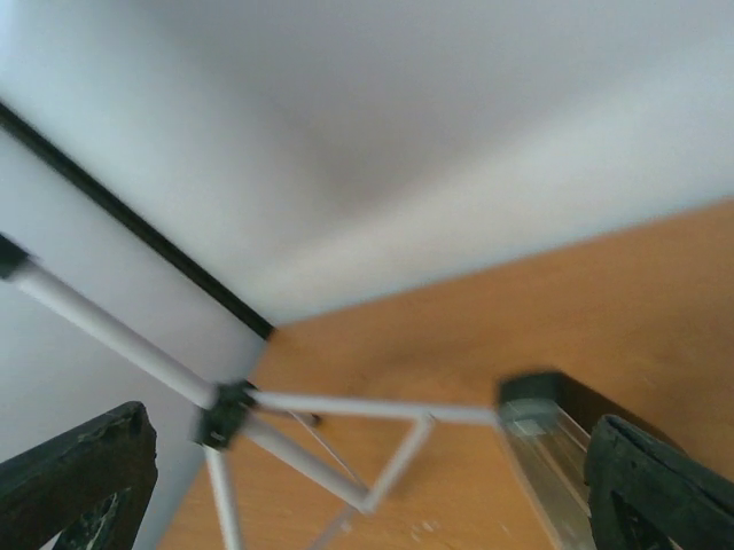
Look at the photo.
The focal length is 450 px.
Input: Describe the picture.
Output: A blurry, tilted view shows a white tripod-like stand with black joints and a dark-rimmed clear container on a brown wooden surface, with pale walls behind and dark gripper fingers at the edges.
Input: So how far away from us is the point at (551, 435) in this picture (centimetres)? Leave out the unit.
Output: 22.9
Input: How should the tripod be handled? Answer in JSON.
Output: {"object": "tripod", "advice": "Grip the central pole firmly and lift it upright, without pulling on the thin legs or braces."}
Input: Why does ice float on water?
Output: Ice is less dense than liquid water because its molecules are spaced further apart.
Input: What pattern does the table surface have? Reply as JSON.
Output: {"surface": "table", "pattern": "wood grain look"}
